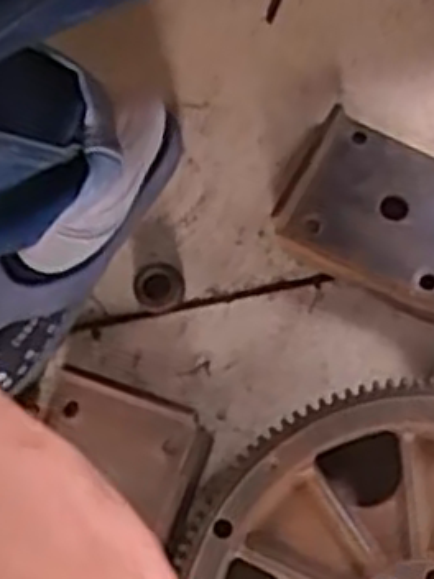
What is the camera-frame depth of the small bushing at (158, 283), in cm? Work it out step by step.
Edges: (132, 286), (185, 286)
Actual size across the view ≈ 3.7 cm
Size in the image = 185 - 132 = 53 px
Focal length ≈ 1040 px
Depth = focal length × actual size / size in the image = 1040 × 3.7 / 53 = 72.6 cm
